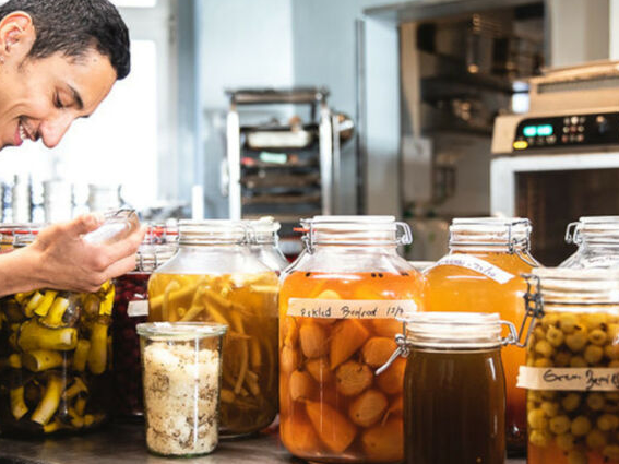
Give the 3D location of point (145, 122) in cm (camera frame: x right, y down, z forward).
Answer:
(-81, -54, 484)

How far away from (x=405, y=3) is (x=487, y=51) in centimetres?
154

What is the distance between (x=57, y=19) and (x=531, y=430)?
81cm

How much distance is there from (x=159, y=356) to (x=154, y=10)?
4061 millimetres

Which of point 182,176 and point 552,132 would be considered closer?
point 552,132

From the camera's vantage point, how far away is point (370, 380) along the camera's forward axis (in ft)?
3.27

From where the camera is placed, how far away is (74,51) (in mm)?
1290

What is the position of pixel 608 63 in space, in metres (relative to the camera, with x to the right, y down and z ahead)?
(1.03, -0.58, 3.37)

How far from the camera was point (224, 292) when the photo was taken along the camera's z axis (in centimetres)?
117

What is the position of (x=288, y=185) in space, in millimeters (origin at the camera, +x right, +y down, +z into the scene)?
(-99, -223, 4633)

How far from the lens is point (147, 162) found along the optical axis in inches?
190

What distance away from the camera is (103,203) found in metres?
4.38

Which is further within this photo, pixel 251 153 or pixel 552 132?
pixel 251 153

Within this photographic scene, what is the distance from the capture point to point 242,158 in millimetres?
4662

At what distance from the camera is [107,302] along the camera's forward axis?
1205 mm

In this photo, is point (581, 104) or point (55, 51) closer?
point (55, 51)

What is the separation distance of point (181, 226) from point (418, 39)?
4544 mm

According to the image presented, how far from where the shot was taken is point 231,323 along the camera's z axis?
1.17 m

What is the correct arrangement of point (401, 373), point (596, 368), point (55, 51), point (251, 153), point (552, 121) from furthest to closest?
point (251, 153)
point (552, 121)
point (55, 51)
point (401, 373)
point (596, 368)

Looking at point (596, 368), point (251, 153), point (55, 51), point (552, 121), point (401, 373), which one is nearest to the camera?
point (596, 368)

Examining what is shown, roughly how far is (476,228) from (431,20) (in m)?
4.11

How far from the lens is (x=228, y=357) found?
1177mm

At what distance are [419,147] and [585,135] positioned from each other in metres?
2.02
